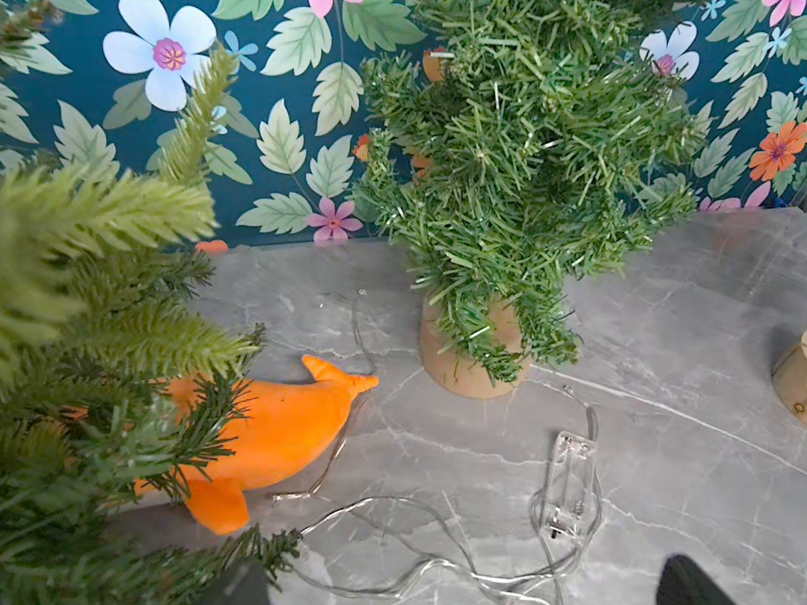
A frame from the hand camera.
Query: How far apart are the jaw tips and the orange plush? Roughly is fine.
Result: 29 centimetres
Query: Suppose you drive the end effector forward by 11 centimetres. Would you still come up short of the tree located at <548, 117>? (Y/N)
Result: Y
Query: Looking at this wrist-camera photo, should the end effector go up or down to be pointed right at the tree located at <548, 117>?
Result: up
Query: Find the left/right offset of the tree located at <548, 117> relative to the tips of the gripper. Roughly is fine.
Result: 4 centimetres right
